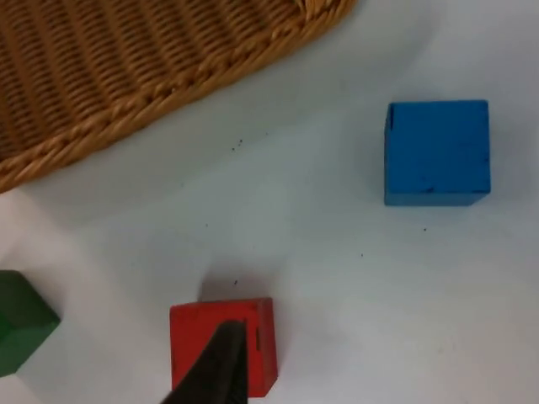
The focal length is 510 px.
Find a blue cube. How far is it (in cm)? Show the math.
Position in the image: (436, 140)
Endpoints: (385, 153), (488, 153)
Apparent size = 488 − 385 = 103 px
Real size ≈ 5.0 cm
Distance from the camera = focal length × real size / apparent size = 510 × 5.0 / 103 = 24.8 cm
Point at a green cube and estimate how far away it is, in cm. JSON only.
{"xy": [29, 320], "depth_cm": 31.1}
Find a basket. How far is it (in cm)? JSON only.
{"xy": [93, 69], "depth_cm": 34.4}
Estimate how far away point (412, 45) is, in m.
0.322
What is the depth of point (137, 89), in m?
0.337
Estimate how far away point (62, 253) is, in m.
0.343
